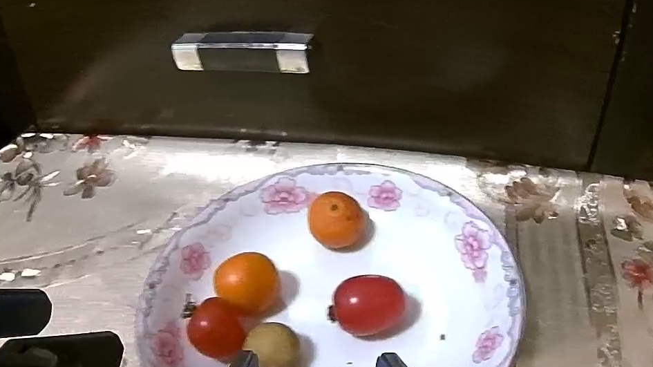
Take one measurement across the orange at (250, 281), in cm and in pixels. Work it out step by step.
Real size ≈ 3.3 cm
Edge pixels: (222, 263), (277, 299)
Apparent size = √((277 − 222)² + (299 − 263)²) = 66 px
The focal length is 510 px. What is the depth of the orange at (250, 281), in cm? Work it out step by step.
Distance from the camera = focal length × real size ÷ apparent size = 510 × 3.3 ÷ 66 = 25.5 cm
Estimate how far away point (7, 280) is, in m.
0.299
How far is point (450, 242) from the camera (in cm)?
26.3
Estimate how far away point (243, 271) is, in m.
0.248
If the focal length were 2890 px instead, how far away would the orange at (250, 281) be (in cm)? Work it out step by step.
Distance from the camera = focal length × real size ÷ apparent size = 2890 × 3.3 ÷ 66 = 144.5 cm
